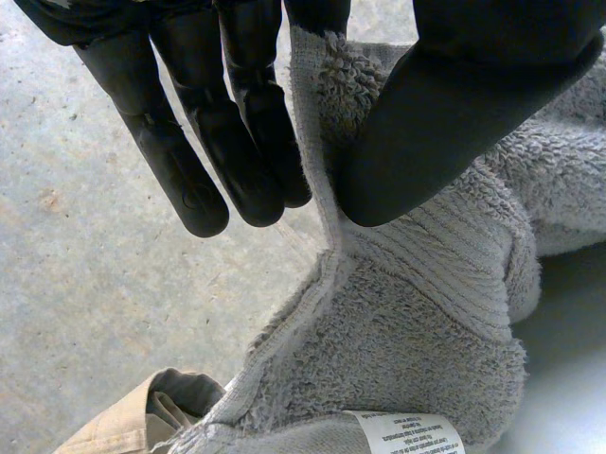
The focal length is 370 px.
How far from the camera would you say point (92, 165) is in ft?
1.942

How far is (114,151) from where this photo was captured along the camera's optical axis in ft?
1.982

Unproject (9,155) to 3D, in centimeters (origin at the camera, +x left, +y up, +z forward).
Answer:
(44.5, 11.3, 55.7)

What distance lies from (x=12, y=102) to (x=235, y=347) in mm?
521

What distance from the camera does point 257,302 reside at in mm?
654

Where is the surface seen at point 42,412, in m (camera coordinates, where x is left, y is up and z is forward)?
(0.383, -0.268, 0.540)

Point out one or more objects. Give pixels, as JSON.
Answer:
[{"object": "white label", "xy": [407, 434]}]

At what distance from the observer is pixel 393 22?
0.804 meters

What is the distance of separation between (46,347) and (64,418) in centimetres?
10.9

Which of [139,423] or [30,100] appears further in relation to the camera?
[30,100]

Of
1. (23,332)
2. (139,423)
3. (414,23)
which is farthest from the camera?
(414,23)

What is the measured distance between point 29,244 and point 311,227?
45.1 cm

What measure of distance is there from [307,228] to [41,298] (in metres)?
0.438

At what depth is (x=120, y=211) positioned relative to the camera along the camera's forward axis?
0.598m

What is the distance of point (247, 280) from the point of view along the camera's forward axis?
652 mm

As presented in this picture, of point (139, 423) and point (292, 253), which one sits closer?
point (139, 423)

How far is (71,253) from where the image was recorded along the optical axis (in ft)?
1.872

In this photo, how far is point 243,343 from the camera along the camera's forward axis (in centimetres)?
63.9
